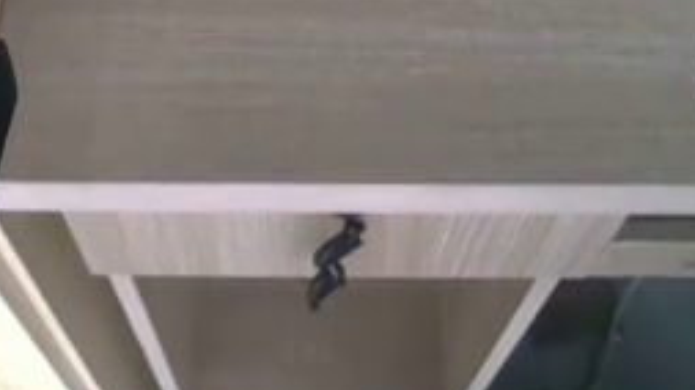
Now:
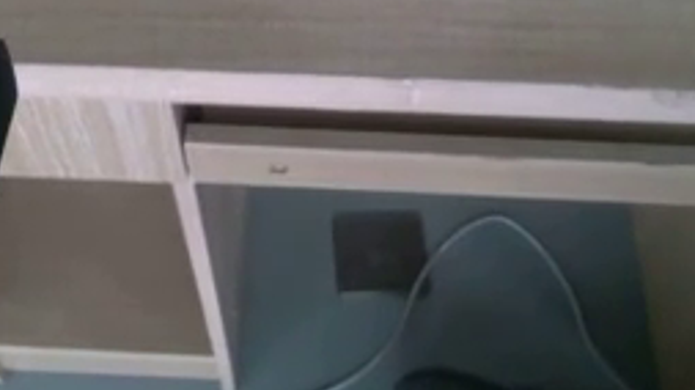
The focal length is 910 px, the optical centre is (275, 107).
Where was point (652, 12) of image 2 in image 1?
out of view
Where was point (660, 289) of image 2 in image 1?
out of view
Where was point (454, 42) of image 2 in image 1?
out of view
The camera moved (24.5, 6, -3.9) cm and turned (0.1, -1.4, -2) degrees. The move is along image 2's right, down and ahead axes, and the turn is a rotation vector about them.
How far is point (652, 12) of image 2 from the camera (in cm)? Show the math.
In image 1: out of view, so can't triangulate
Depth ≈ 46.0 cm
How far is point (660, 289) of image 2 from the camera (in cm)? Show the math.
In image 1: out of view, so can't triangulate
Depth ≈ 106.1 cm
